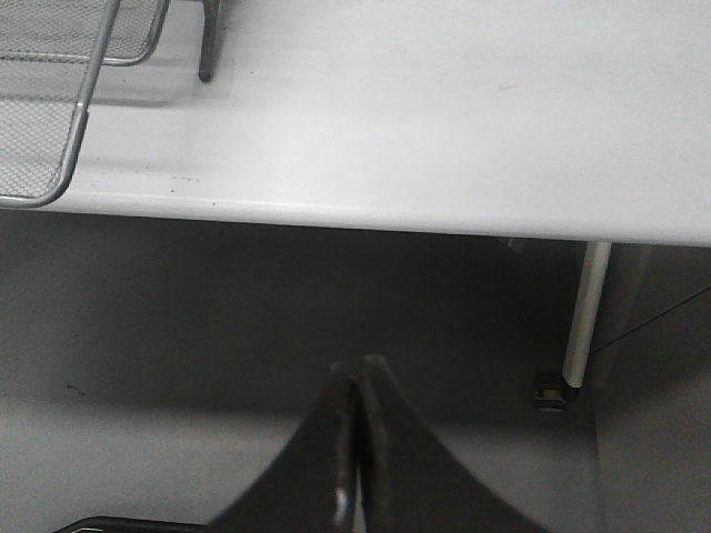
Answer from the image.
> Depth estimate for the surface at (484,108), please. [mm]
435 millimeters
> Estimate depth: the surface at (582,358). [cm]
97.4 centimeters
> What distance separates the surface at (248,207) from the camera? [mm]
400 millimeters
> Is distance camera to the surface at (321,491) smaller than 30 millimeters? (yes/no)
no
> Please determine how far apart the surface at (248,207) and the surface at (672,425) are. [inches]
23.7 inches
